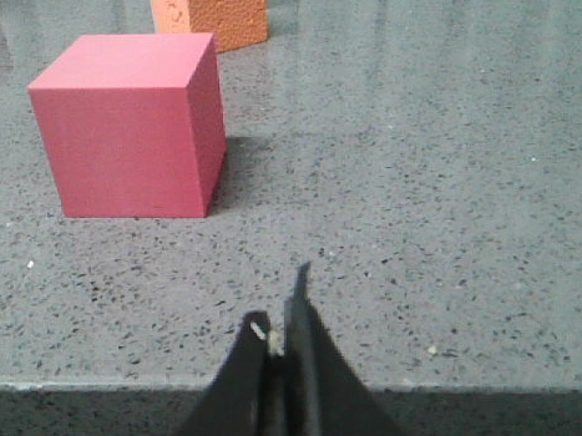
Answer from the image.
In the depth comparison of the red cube at (130, 125) and point (19, 199), the closer one is the red cube at (130, 125).
The distance between the camera and point (130, 334) comes out to 20 cm.
The range from the camera to point (536, 182) is 27 cm.
Ranking point (214, 107) and point (415, 411) by depth, the farther comes out as point (214, 107).
A straight line from point (39, 218) to point (536, 182) would be 22 cm long.
From where the picture was taken, point (39, 218) is about 26 cm away.
Point (261, 123) is at a depth of 33 cm.
